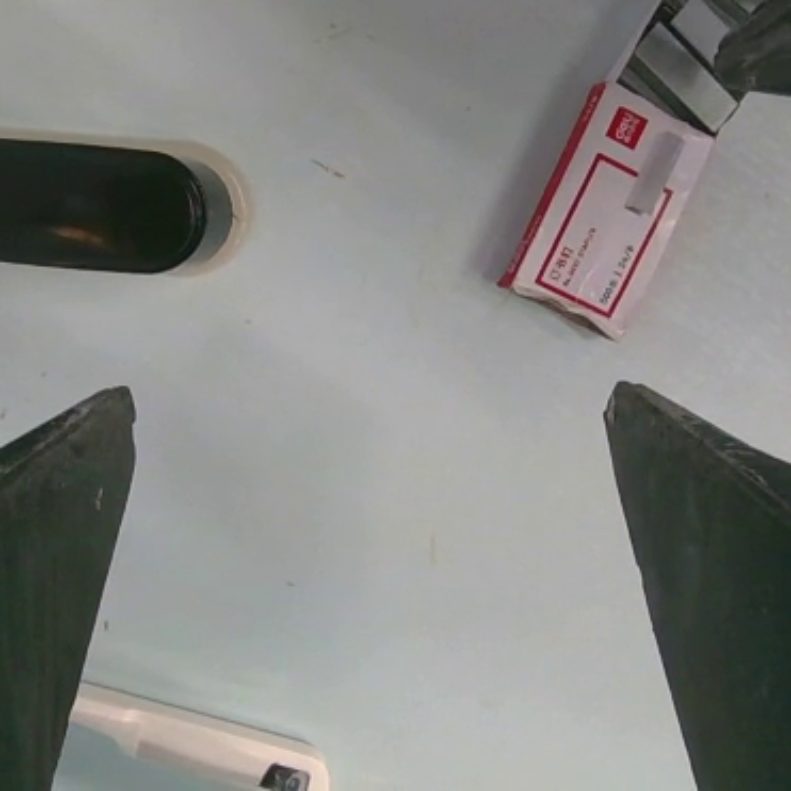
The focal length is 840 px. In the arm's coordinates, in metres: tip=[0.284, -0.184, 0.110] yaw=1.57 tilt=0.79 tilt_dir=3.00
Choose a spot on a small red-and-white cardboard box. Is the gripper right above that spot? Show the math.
Small red-and-white cardboard box: at (625, 173)
Where the gripper would land: (329, 312)
Offset right in the image ~ 0.088 m
Offset up in the image ~ 0.040 m
Image right, in the arm's axes = (cos(yaw), sin(yaw)) = (cos(1.57), sin(1.57)) = (0.001, 1.000)
Image up, in the arm's axes = (-sin(yaw), cos(yaw)) = (-1.000, 0.001)
Move = offset right * image right + offset up * image up = 0.088 * (0.001, 1.000) + 0.040 * (-1.000, 0.001) = (-0.040, 0.088) m
Target = tip + move = (0.284, -0.184) + (-0.040, 0.088) = (0.244, -0.096) m
Distance to move = sqrt((-0.040)**2 + 0.088**2) = 0.097 m
Lined up (within 0.02 m)? 0.097 >= 0.02, so no
